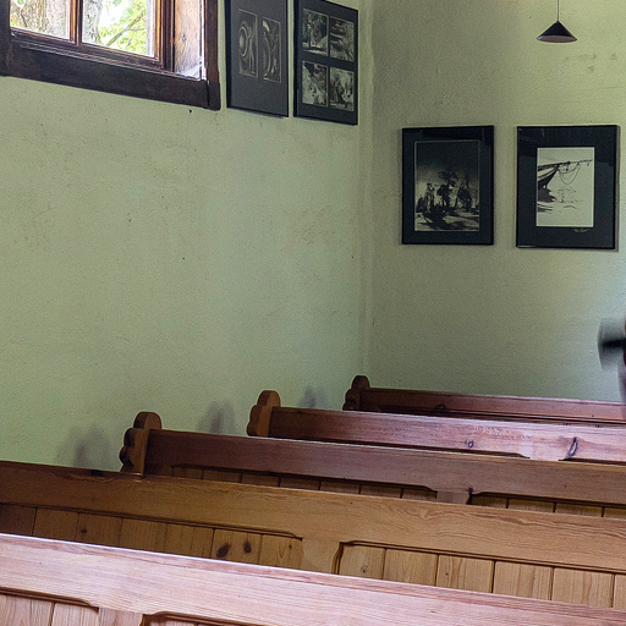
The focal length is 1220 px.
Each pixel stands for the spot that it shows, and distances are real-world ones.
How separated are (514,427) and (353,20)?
2.10 metres

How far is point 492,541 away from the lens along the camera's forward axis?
7.57 feet

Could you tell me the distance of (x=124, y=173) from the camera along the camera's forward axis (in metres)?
3.61

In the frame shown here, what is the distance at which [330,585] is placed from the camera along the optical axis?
180cm

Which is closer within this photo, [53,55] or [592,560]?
[592,560]

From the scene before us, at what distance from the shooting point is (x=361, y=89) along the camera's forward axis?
15.9 ft

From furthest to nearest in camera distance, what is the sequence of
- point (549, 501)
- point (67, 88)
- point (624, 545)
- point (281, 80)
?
point (281, 80)
point (67, 88)
point (549, 501)
point (624, 545)

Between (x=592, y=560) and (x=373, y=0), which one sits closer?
(x=592, y=560)

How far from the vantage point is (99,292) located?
3.55 m

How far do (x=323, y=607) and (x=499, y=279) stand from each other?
299 centimetres

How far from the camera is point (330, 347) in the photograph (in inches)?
184

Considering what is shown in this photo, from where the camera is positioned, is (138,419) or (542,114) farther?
(542,114)

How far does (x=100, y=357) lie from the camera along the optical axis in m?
3.57

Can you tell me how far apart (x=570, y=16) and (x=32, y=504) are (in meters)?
2.74

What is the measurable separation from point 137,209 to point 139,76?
393 mm

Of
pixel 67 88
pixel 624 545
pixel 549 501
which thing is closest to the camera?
pixel 624 545

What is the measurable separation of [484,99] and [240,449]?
204 centimetres

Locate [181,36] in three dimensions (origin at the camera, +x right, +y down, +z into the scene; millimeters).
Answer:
(-419, -887, 3916)

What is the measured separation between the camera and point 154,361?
3.77 metres

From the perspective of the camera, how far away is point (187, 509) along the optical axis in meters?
2.68

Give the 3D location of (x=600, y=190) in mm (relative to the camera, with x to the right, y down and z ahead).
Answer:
(1068, -455, 4429)

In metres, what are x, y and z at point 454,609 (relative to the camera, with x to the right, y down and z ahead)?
(0.20, 0.41, 1.72)

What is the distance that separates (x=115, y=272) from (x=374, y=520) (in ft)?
4.76
